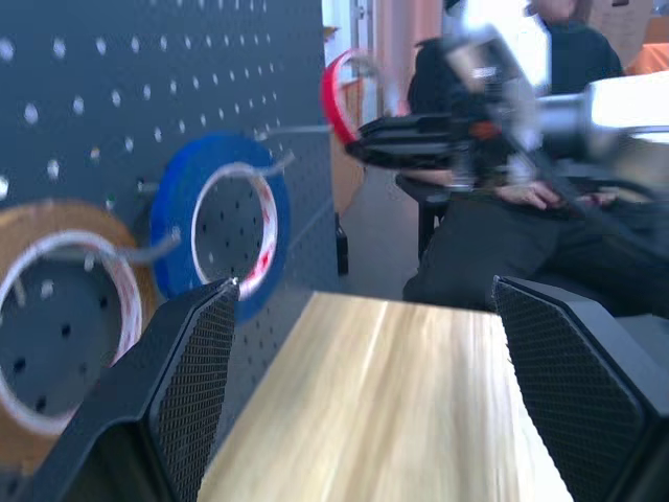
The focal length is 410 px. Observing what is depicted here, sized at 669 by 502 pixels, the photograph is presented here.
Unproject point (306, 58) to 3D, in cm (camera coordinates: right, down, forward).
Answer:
(-3.0, -21.4, 45.1)

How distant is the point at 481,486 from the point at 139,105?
35.9 centimetres

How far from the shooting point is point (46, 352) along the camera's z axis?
176 millimetres

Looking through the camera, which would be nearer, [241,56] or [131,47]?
[131,47]

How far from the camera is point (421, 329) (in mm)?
487

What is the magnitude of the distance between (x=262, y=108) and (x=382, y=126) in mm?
135

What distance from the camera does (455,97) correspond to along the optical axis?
24.2cm

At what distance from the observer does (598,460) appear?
67mm

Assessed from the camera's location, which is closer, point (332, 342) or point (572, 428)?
point (572, 428)

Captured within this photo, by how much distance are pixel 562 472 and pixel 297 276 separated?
1.415 feet

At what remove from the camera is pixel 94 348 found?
19.8cm

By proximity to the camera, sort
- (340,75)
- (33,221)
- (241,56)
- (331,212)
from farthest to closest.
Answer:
(331,212) → (241,56) → (340,75) → (33,221)

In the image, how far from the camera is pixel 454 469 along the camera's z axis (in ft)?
1.090

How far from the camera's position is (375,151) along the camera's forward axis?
0.883 ft

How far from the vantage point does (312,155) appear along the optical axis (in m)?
0.502

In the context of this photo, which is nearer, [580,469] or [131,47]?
[580,469]

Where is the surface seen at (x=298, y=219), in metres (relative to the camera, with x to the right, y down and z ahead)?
(-0.043, -0.040, 0.488)

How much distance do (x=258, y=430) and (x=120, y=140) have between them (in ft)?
0.882

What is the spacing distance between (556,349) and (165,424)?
7.0 cm

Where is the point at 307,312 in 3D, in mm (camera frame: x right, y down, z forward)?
(-34, 75, 522)

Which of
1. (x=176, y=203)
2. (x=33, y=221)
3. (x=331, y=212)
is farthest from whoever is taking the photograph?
(x=331, y=212)

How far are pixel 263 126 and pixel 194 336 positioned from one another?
1.067ft

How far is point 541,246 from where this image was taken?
2.866 ft
